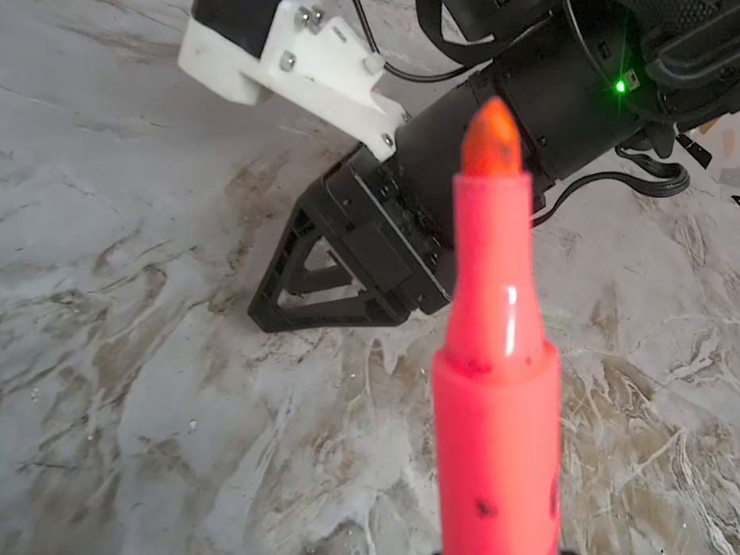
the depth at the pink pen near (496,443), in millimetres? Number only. 57
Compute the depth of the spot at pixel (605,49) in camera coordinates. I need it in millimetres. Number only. 183
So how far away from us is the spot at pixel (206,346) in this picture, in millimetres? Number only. 293
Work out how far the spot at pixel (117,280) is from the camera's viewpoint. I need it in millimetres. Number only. 303
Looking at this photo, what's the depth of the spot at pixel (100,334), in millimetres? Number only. 285
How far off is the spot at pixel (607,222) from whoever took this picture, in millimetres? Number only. 449
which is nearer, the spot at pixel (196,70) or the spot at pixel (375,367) spot at pixel (196,70)
